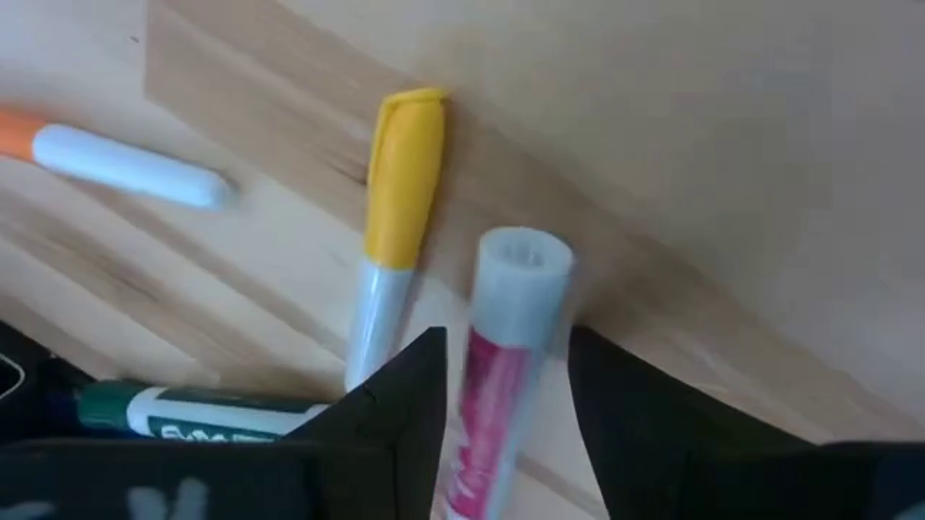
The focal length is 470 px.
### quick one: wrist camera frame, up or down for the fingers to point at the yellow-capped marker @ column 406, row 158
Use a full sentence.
In my own camera frame, to point at the yellow-capped marker @ column 406, row 158 I have to go up.

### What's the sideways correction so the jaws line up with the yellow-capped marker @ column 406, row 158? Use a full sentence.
The side-to-side move that centers the gripper on the yellow-capped marker @ column 406, row 158 is 2.1 cm to the left.

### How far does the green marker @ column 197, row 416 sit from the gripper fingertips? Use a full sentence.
The gap from the gripper tips to the green marker @ column 197, row 416 is around 11.0 cm.

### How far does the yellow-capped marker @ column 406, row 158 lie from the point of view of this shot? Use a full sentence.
The yellow-capped marker @ column 406, row 158 lies at roughly 8.8 cm from the camera.

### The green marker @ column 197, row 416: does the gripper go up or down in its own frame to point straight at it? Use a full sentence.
To aim directly at the green marker @ column 197, row 416, the end effector must shift, in its own frame, down.

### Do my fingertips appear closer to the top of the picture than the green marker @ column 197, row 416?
Yes.

